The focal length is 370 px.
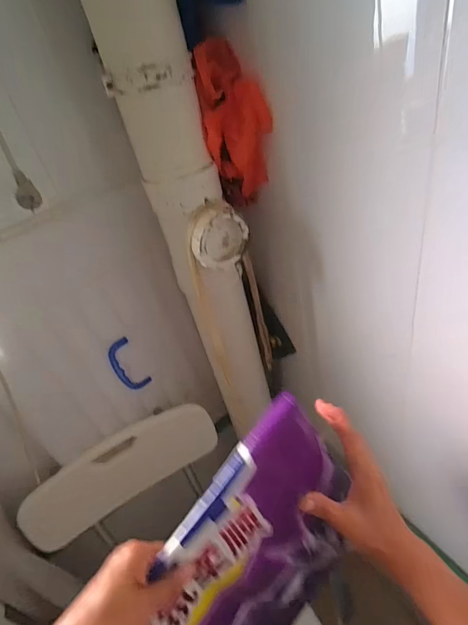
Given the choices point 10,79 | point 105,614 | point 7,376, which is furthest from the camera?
point 7,376

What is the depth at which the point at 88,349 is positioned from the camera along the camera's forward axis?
2.339 feet

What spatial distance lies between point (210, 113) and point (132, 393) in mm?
554

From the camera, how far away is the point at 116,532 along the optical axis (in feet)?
2.750

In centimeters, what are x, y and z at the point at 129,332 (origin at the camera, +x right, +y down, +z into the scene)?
(-21.0, 4.0, 75.3)

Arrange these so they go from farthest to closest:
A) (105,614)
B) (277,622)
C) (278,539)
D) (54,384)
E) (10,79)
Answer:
(54,384), (10,79), (277,622), (278,539), (105,614)

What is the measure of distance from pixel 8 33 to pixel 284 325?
2.117 feet

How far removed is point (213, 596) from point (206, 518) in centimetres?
9.5

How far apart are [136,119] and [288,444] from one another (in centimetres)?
45.1

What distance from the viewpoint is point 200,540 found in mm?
317

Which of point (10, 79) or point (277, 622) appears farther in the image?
point (10, 79)

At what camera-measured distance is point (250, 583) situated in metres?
0.361

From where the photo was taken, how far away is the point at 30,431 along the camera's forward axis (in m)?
0.708

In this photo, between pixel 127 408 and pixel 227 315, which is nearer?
pixel 227 315

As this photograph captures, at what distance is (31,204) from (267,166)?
0.348 metres

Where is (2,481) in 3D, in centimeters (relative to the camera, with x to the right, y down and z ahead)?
(-43.4, 31.6, 70.1)

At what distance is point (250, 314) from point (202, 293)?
0.160 m

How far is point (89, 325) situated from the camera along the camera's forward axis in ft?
2.285

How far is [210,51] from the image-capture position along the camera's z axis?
19.34 inches

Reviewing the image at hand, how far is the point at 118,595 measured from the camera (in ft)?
0.929

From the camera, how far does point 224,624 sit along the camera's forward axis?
14.90 inches

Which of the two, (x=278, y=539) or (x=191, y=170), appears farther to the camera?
(x=191, y=170)

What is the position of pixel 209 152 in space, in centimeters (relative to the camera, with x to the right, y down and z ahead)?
(-3.5, -22.9, 53.7)
